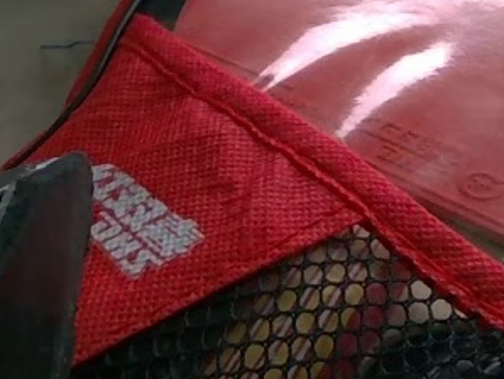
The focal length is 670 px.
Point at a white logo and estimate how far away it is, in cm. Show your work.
Pixel: (136, 225)
Edges: (110, 254), (151, 196)
Span in the image = √((151 - 110)² + (254 - 196)²) = 71 px
True span ≈ 1.3 cm
Depth = focal length × true span / span in the image = 670 × 1.3 / 71 = 12.3 cm
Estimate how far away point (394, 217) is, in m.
0.12
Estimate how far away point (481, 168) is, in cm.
13.0
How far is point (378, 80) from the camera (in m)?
0.14
